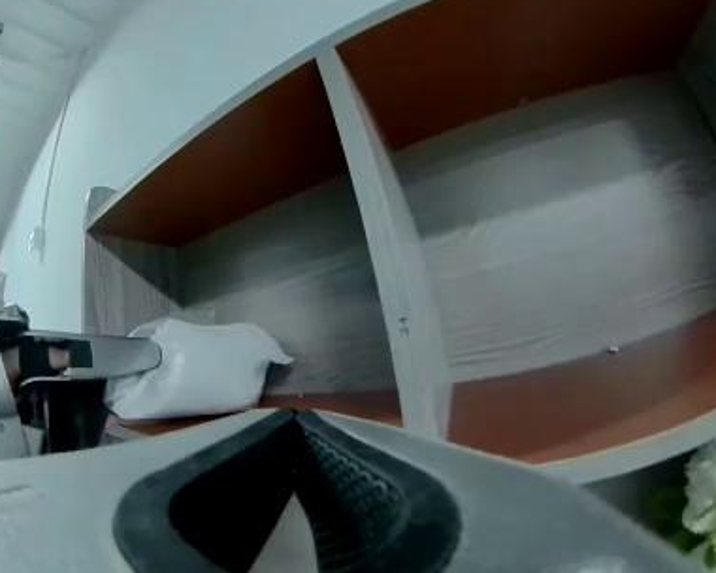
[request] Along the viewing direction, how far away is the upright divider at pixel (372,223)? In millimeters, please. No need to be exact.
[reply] 114 millimeters from the camera.
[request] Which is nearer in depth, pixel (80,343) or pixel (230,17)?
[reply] Pixel (80,343), by the look of it.
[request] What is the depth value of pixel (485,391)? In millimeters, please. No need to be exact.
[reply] That's 182 millimeters.
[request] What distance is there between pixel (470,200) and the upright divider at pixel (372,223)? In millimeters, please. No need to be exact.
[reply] Just about 140 millimeters.
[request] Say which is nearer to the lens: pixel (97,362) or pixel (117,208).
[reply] Pixel (97,362) sits closer.
